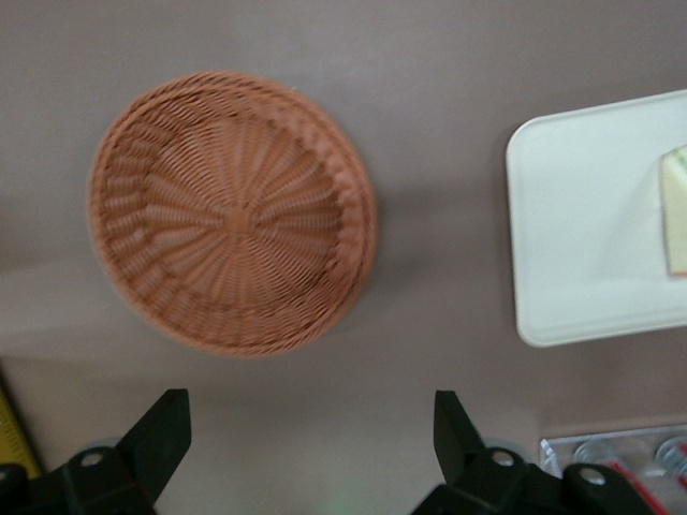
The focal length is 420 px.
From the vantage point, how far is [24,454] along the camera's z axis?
0.560 meters

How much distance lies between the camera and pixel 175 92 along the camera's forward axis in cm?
37.7

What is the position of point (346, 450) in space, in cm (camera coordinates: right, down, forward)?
(0.0, 25.8, 57.1)

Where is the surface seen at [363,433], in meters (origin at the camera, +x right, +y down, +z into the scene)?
(0.023, 0.231, 0.562)

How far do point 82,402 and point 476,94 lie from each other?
2.041ft

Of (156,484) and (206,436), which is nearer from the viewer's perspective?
(156,484)

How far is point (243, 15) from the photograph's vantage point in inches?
16.01

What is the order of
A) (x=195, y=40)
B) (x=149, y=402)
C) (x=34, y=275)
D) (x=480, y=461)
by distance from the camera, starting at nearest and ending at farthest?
(x=480, y=461)
(x=195, y=40)
(x=34, y=275)
(x=149, y=402)

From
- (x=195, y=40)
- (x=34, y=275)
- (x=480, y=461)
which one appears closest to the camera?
(x=480, y=461)

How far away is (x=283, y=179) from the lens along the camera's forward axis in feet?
1.451

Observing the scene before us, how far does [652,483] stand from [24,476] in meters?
0.721

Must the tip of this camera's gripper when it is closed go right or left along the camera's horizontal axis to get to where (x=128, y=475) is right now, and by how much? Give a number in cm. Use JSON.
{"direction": "left", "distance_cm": 4.2}

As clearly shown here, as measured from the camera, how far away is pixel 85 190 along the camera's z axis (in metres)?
0.465

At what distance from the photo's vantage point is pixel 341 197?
0.434 m

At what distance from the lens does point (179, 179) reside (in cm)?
44.9

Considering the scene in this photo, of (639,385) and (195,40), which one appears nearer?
(195,40)

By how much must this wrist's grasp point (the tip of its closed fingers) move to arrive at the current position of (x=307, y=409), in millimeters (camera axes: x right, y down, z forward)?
(-39, 141, 387)

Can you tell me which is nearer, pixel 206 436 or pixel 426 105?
pixel 426 105

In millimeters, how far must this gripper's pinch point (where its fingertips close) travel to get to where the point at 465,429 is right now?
65

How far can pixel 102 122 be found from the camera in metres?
0.442

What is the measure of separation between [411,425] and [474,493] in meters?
0.501

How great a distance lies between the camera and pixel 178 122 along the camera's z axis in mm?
417

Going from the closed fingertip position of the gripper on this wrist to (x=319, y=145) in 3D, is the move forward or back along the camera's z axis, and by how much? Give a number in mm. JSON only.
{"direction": "forward", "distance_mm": 248}

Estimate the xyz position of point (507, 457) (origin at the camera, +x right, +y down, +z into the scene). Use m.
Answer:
(0.040, 0.048, 0.102)

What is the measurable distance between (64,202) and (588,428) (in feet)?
2.330

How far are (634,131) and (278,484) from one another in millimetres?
626

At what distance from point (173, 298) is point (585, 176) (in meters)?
0.477
